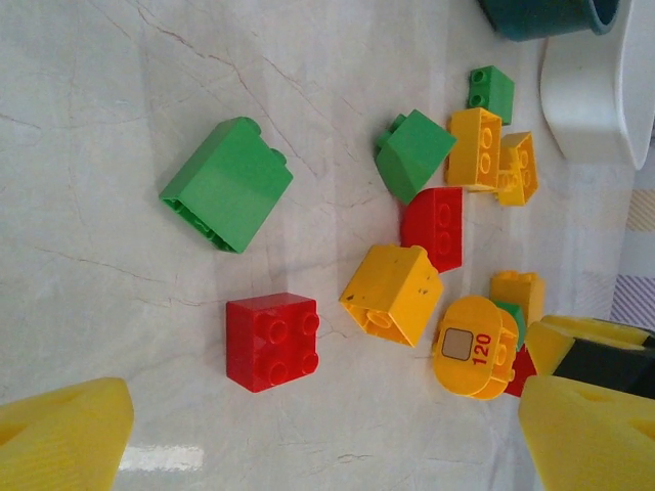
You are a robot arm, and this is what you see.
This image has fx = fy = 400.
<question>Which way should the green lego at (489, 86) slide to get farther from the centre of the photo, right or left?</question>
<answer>right</answer>
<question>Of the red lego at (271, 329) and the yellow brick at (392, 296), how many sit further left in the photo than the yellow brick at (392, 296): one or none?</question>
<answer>one</answer>
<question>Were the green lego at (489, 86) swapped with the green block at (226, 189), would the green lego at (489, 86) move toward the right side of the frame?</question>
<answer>no</answer>
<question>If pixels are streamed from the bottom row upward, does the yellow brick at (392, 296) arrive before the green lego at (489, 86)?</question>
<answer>yes</answer>
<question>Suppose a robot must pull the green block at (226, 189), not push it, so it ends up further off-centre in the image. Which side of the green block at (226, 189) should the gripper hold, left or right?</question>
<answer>left</answer>
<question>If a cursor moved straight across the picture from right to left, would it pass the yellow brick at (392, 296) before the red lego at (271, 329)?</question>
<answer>yes</answer>
